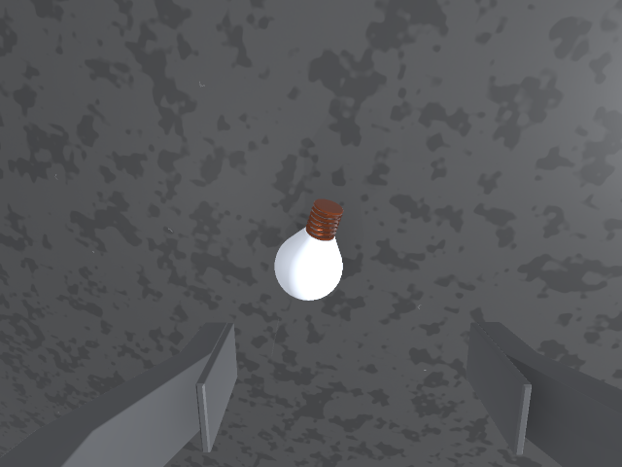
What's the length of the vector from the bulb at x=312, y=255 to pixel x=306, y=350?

7.4 cm.

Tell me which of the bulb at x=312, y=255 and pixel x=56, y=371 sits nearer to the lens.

The bulb at x=312, y=255.

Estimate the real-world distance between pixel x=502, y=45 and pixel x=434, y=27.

2.2 cm.

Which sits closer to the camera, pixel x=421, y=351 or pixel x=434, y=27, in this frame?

Pixel x=434, y=27.

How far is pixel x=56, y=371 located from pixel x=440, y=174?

24.5 cm.

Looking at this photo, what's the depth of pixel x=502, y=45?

12.1 cm.

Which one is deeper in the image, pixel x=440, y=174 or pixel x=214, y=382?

Pixel x=440, y=174.

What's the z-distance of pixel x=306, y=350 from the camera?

19.2 cm.

